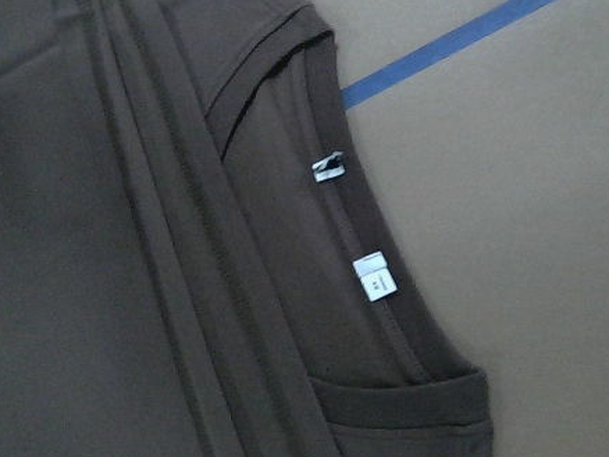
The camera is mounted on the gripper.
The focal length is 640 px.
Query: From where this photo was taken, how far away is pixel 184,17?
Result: 13.2 inches
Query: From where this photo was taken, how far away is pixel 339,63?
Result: 11.8 inches
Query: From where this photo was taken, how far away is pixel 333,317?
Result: 11.0 inches
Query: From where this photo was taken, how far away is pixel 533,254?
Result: 10.1 inches
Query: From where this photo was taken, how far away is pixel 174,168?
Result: 12.6 inches
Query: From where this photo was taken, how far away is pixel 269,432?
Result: 11.1 inches
